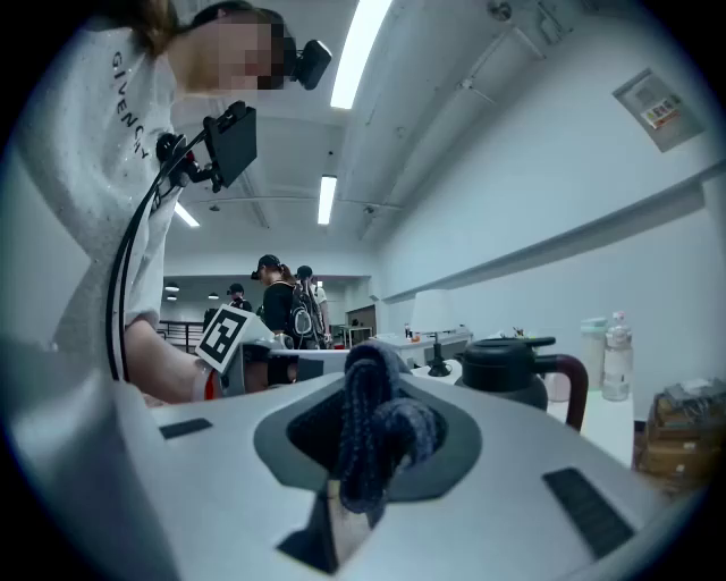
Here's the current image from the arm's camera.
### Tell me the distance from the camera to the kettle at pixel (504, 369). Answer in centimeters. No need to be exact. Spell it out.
fifteen centimetres

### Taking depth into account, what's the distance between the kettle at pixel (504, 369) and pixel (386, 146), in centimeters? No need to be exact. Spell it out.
two hundred ninety-four centimetres

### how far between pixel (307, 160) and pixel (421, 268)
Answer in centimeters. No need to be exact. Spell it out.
two hundred sixty-six centimetres

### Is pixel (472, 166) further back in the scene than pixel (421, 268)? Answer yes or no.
no

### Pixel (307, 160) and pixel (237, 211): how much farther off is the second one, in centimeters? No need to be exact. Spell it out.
one hundred centimetres

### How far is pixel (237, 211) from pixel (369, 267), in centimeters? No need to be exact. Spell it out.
three hundred seventy-four centimetres

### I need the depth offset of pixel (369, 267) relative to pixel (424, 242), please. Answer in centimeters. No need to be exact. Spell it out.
two hundred twelve centimetres

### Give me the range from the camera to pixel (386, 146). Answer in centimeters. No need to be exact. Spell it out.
two hundred twelve centimetres

